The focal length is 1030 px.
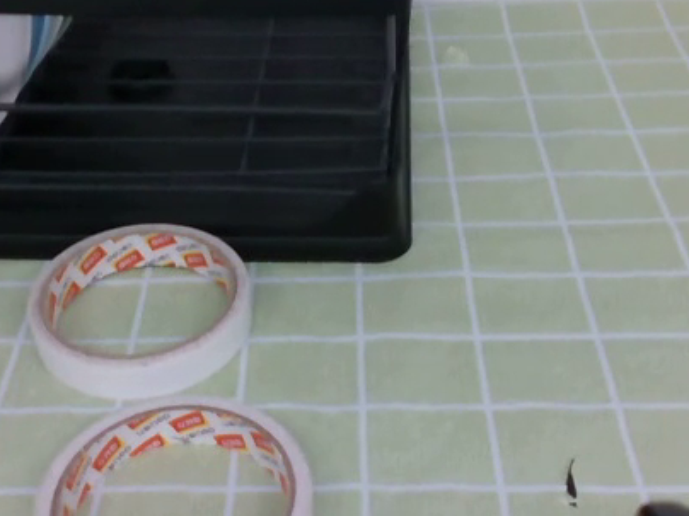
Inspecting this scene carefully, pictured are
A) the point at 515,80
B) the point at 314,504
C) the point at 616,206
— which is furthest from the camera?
the point at 515,80

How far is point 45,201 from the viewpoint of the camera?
47.3 centimetres

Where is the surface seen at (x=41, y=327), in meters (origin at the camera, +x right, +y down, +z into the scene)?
(-0.123, 0.028, 0.416)

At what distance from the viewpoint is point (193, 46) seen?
604mm

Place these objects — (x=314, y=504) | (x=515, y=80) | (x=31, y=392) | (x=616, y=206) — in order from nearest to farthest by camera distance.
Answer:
(x=314, y=504)
(x=31, y=392)
(x=616, y=206)
(x=515, y=80)

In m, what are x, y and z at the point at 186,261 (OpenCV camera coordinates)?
(-0.072, 0.001, 0.471)

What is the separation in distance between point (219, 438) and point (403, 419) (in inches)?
2.86

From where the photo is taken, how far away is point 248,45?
603mm

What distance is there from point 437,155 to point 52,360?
0.237 metres

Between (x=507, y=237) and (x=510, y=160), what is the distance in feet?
0.221

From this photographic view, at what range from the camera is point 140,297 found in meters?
0.460

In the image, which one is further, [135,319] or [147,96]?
[147,96]

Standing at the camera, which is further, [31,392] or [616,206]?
[616,206]

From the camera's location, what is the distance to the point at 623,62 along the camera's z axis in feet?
2.077

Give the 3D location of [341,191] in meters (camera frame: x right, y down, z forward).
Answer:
(-0.001, -0.030, 0.467)

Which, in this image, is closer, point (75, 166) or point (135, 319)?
point (135, 319)

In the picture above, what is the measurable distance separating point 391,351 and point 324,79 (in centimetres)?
19.7

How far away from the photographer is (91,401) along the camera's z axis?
40.9 cm

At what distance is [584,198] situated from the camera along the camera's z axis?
1.715 ft

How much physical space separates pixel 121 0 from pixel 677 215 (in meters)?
0.281

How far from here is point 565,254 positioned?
487 millimetres

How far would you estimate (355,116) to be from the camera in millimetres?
523

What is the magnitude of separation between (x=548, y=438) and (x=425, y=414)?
4.7 centimetres
